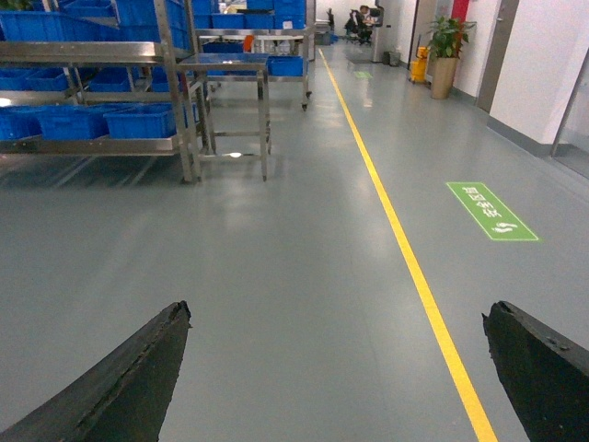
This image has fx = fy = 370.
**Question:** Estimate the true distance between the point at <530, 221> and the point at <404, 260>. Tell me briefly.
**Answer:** Best guess: 94cm.

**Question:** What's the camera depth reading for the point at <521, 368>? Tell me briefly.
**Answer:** The depth is 9cm.

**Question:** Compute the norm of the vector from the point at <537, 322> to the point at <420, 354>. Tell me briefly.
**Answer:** Best guess: 137cm.

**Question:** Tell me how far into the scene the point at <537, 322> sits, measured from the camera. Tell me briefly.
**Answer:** Looks like 9cm.

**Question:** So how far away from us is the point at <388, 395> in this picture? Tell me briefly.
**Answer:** The point at <388, 395> sits about 120cm away.

